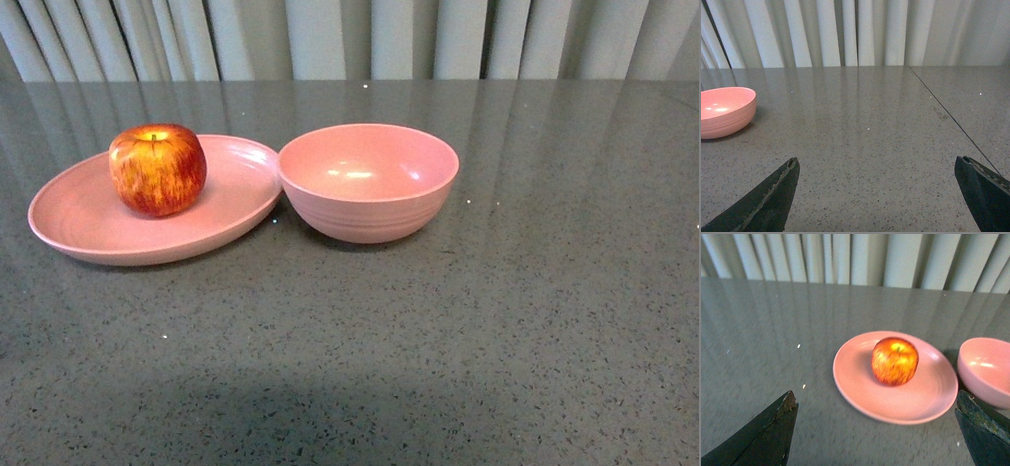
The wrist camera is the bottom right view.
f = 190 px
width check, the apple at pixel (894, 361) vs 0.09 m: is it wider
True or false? false
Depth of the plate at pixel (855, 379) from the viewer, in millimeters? Around 313 mm.
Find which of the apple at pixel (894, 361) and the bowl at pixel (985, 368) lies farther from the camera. Probably the bowl.
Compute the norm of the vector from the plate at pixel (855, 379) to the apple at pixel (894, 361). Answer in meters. I'd say 0.080 m.
